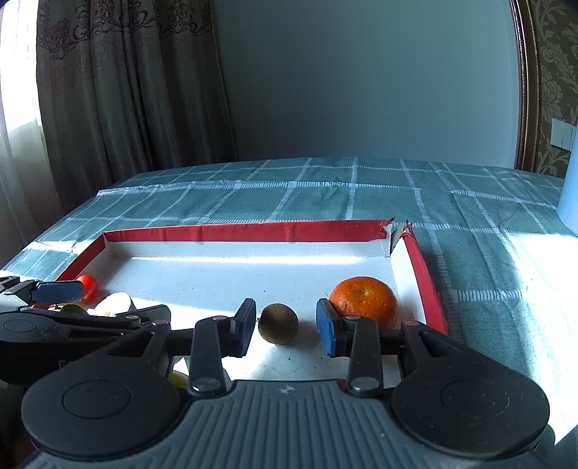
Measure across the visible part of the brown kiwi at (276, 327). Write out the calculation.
True size ~ 2.6 cm
Edges: (271, 343), (285, 305)
Apparent size = sqrt((285 - 271)**2 + (343 - 305)**2) = 40 px
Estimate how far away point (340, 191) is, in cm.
36.2
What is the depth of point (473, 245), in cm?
22.6
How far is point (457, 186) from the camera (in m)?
0.346
